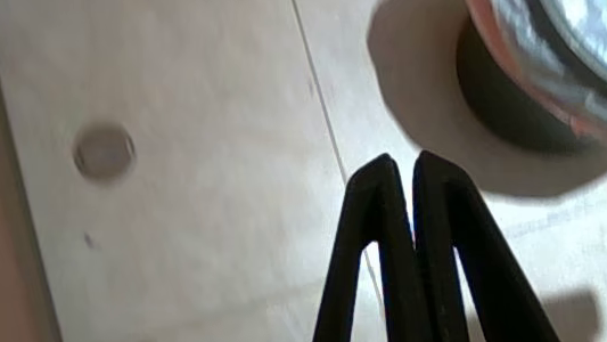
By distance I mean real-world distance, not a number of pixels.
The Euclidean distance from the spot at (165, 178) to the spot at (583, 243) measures 418 millimeters.
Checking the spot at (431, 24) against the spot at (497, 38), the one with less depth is the spot at (497, 38).
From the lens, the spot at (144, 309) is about 707 millimeters away.
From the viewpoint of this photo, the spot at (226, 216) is 723 millimeters away.
